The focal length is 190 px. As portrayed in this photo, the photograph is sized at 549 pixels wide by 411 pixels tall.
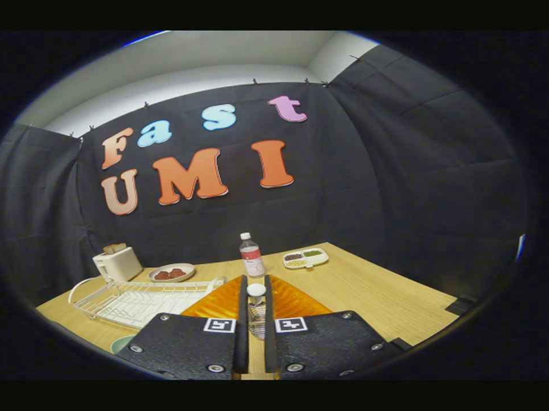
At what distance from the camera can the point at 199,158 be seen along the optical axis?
778 mm

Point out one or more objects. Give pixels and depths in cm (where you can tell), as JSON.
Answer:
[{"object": "orange ribbed plastic basket", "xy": [217, 302]}, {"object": "pale green plate", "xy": [124, 342]}, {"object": "metal spoon", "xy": [257, 311]}, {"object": "wooden tabletop", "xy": [371, 297], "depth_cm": 33.2}, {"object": "white wire dish rack", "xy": [136, 299]}]

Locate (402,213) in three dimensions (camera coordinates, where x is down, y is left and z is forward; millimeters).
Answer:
(35, -636, 770)

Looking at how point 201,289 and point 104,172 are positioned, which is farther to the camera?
point 104,172

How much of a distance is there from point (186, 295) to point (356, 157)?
0.996 m

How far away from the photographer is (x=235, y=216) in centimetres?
80.2

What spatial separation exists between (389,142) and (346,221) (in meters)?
0.509

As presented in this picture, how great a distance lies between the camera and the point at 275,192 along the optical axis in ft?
2.722

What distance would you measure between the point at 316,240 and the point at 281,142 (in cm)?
55.4

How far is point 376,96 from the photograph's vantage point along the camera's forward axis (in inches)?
27.54

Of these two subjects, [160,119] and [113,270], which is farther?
[160,119]

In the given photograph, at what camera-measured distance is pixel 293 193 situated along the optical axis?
0.843 m

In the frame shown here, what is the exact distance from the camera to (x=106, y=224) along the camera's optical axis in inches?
27.87

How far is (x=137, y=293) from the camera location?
16.31 inches

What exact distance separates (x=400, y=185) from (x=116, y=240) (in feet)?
4.863

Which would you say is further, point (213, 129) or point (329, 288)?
point (213, 129)

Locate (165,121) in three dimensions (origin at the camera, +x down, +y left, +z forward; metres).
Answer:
(-0.511, 0.543, 0.759)

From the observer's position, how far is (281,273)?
584 millimetres
